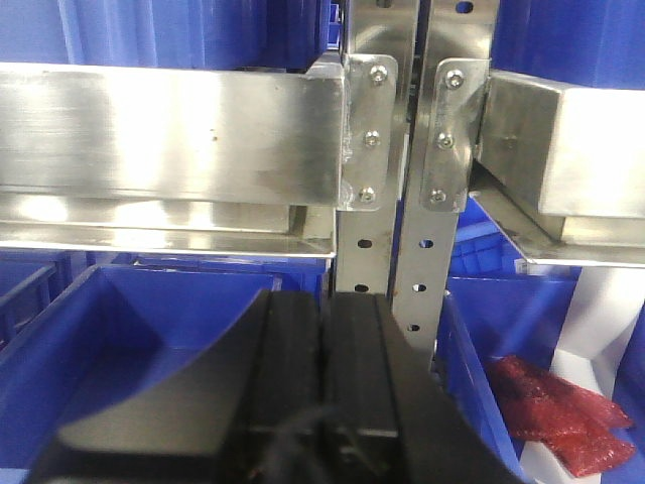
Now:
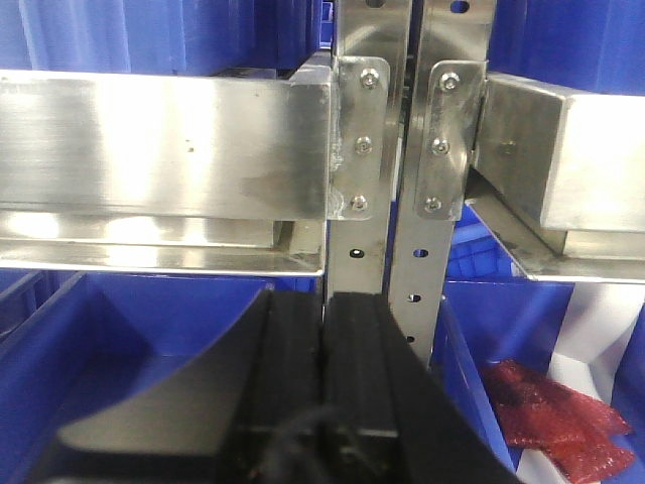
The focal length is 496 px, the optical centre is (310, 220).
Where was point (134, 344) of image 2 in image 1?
[144, 337]
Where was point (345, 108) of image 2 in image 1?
[354, 103]
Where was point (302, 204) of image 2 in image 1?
[317, 190]
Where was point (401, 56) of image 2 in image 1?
[408, 55]
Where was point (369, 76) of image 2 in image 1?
[378, 72]
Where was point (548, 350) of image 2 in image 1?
[551, 346]
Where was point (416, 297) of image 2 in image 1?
[422, 287]
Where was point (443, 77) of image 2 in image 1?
[449, 74]
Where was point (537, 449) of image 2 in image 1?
[539, 441]
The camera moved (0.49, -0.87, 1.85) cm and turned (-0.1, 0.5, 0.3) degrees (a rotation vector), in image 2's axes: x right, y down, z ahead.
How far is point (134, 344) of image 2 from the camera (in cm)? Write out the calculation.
Same point in image 1: (144, 337)
Lens distortion: small
With the camera's turn undone = (144, 337) rotated by (0.1, -0.5, -0.3) degrees = (140, 337)
Parallax in y = 337 − 344 = -7 px, too small to triangulate
Depth ≈ 94.2 cm
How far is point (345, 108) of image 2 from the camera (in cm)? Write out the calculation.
Same point in image 1: (354, 103)
Lens distortion: small
With the camera's turn undone = (354, 103) rotated by (0.1, -0.5, -0.3) degrees = (349, 102)
Parallax in y = 102 − 108 = -6 px, too small to triangulate
Depth ≈ 34.9 cm
